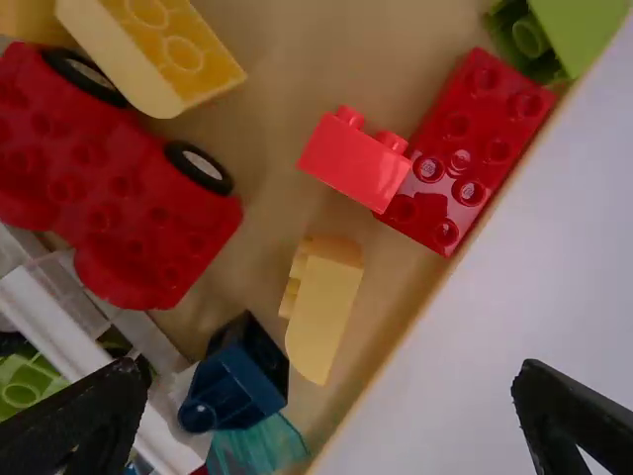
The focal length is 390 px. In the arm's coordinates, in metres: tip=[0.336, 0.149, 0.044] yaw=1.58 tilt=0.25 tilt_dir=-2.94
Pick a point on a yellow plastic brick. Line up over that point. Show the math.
Yellow plastic brick: pixel (326, 272)
Spot straight below the gripper: (332, 314)
Gap right in the image ≈ -0.002 m
Gap up in the image ≈ 0.016 m
Image right, in the arm's axes = (cos(yaw), sin(yaw)) = (cos(1.58), sin(1.58)) = (-0.009, 1.000)
Image up, in the arm's axes = (-sin(yaw), cos(yaw)) = (-1.000, -0.009)
Move = gap right · image right + gap up · image up = -0.002 · (-0.009, 1.000) + 0.016 · (-1.000, -0.009) = (-0.016, -0.002) m
Target = tip + move = (0.336, 0.149) + (-0.016, -0.002) = (0.320, 0.147) m
Length of the move = √((-0.016)² + (-0.002)²) = 0.016 m
Lined up before the move (within 0.02 m)? 0.016 < 0.02, so yes
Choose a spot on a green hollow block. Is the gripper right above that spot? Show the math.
Green hollow block: pixel (550, 39)
Spot straight below the gripper: (332, 314)
Gap right in the image ≈ 0.067 m
Gap up in the image ≈ 0.090 m
Image right, in the arm's axes = (cos(yaw), sin(yaw)) = (cos(1.58), sin(1.58)) = (-0.009, 1.000)
Image up, in the arm's axes = (-sin(yaw), cos(yaw)) = (-1.000, -0.009)
Move = gap right · image right + gap up · image up = 0.067 · (-0.009, 1.000) + 0.090 · (-1.000, -0.009) = (-0.091, 0.066) m
Target = tip + move = (0.336, 0.149) + (-0.091, 0.066) = (0.245, 0.215) m
Length of the move = √((-0.091)² + 0.066²) = 0.112 m
Lined up (within 0.02 m)? 0.112 ≥ 0.02, so no
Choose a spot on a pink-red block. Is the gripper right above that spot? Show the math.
Pink-red block: pixel (469, 142)
Spot straight below the gripper: (332, 314)
Gap right in the image ≈ 0.045 m
Gap up in the image ≈ 0.060 m
Image right, in the arm's axes = (cos(yaw), sin(yaw)) = (cos(1.58), sin(1.58)) = (-0.009, 1.000)
Image up, in the arm's axes = (-sin(yaw), cos(yaw)) = (-1.000, -0.009)
Move = gap right · image right + gap up · image up = 0.045 · (-0.009, 1.000) + 0.060 · (-1.000, -0.009) = (-0.060, 0.044) m
Target = tip + move = (0.336, 0.149) + (-0.060, 0.044) = (0.276, 0.193) m
Length of the move = √((-0.060)² + 0.044²) = 0.074 m
Lined up (within 0.02 m)? 0.074 ≥ 0.02, so no
